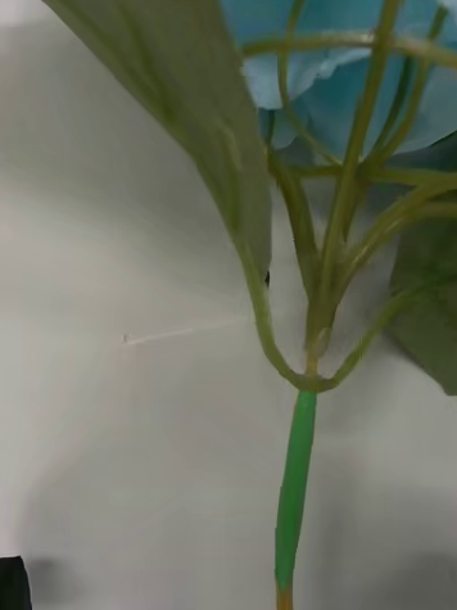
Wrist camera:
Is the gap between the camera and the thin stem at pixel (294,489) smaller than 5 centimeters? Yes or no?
No.

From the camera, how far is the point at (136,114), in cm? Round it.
About 12 centimeters.

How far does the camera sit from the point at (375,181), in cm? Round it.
About 11 centimeters.

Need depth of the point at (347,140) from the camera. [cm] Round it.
About 10 centimeters.

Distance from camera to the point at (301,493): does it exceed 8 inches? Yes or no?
No.

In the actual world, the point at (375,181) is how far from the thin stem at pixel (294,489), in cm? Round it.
About 7 centimeters.

